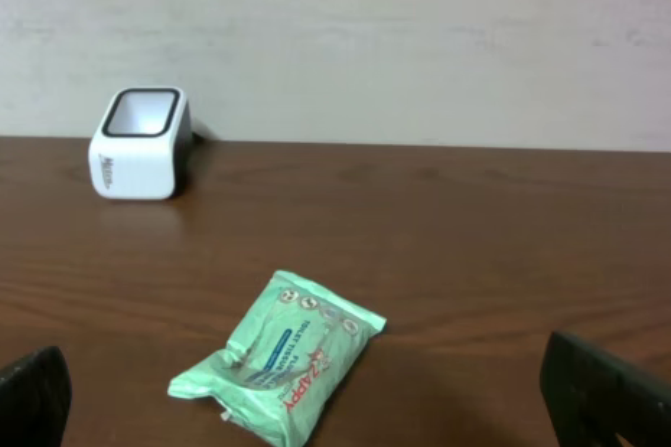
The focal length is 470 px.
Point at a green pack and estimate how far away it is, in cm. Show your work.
Location: (302, 335)
Opposite edges: (235, 328), (331, 393)
Apparent size = √((331 - 235)² + (393 - 328)²) = 116 px
True size ≈ 7.0 cm
Distance = focal length · true size / apparent size = 470 · 7.0 / 116 = 28.4 cm
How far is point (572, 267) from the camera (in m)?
0.39
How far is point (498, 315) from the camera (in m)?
0.34
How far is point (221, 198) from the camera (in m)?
0.49
